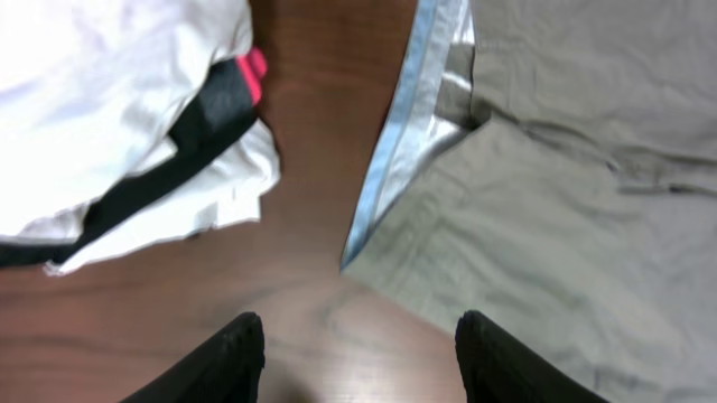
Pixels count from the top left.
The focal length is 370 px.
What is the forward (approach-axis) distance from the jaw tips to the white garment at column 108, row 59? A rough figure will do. 16 centimeters in the pointing direction.
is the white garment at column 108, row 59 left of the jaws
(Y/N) Y.
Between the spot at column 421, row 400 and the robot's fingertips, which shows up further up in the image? In the image, the robot's fingertips appear further up.
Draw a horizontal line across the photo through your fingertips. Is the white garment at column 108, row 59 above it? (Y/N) Y.
